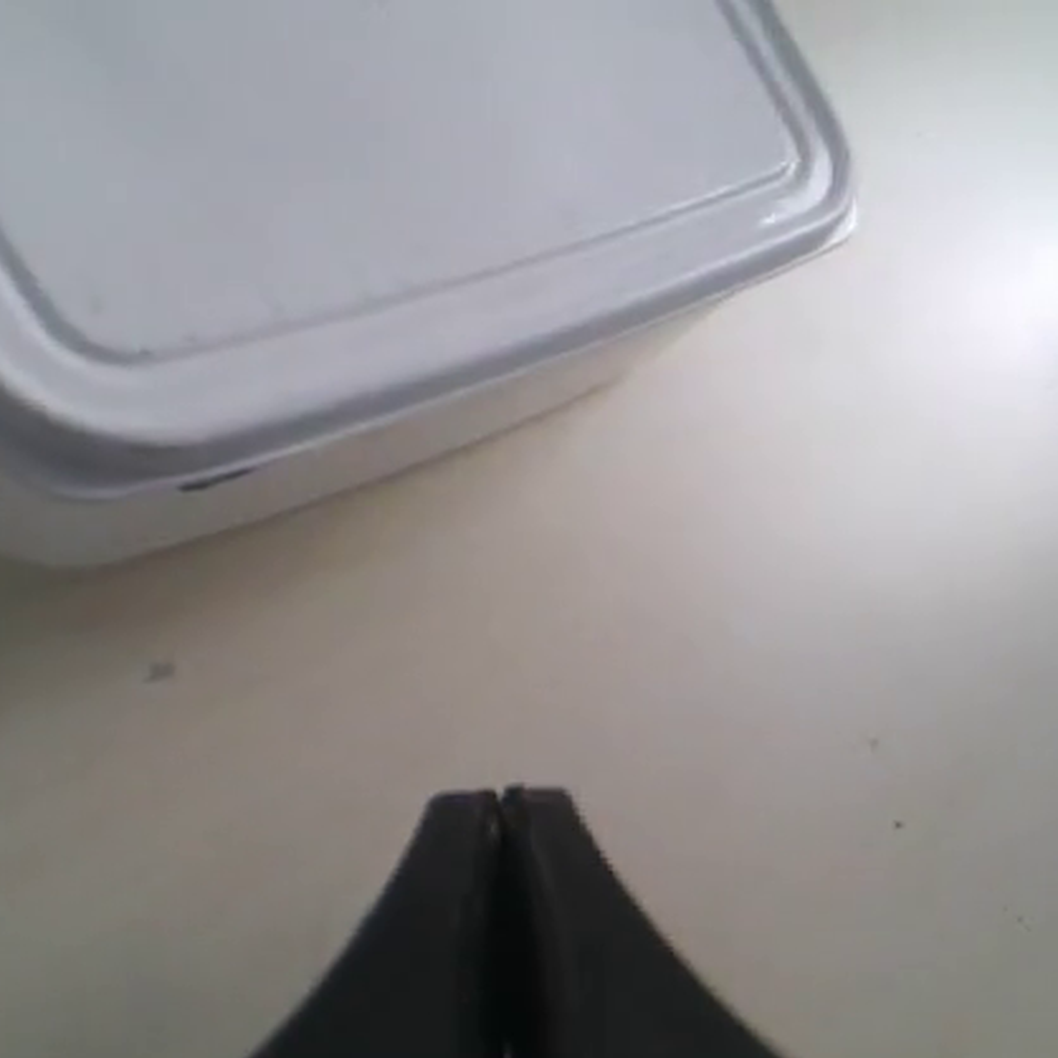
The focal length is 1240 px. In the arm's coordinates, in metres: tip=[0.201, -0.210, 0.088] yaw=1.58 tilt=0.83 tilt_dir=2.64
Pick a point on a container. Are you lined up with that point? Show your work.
Container: at (317, 178)
Where the gripper would land if lowered straight down: (197, 931)
Error right in the image ≈ -0.015 m, ignoring height (the point only appears right of the landing spot because of the viewpoint)
Error up in the image ≈ 0.088 m
Image right, in the arm's axes = (cos(yaw), sin(yaw)) = (cos(1.58), sin(1.58)) = (-0.009, 1.000)
Image up, in the arm's axes = (-sin(yaw), cos(yaw)) = (-1.000, -0.009)
Move = error right · image right + error up · image up = -0.015 · (-0.009, 1.000) + 0.088 · (-1.000, -0.009) = (-0.088, -0.016) m
Goal = tip + move = (0.201, -0.210) + (-0.088, -0.016) = (0.113, -0.226) m
Distance to move = √((-0.088)² + (-0.016)²) = 0.089 m
Lined up (within 0.02 m)? 0.089 ≥ 0.02, so no
